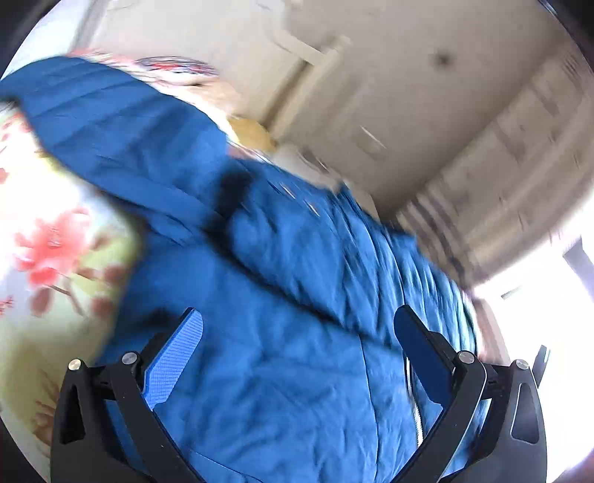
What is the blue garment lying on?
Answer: A floral-patterned cloth.
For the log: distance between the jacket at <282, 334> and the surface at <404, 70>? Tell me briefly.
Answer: Around 113.2 cm.
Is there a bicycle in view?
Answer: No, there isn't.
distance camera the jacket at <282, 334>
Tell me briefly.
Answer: Approximately 14.7 cm.
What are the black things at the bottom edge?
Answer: Gripper fingers.
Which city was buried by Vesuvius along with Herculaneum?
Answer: Pompeii was buried by the eruption of Vesuvius in 79 AD.
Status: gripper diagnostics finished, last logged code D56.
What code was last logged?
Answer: The last logged code was D56.
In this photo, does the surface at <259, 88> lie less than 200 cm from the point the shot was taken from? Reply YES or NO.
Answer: YES
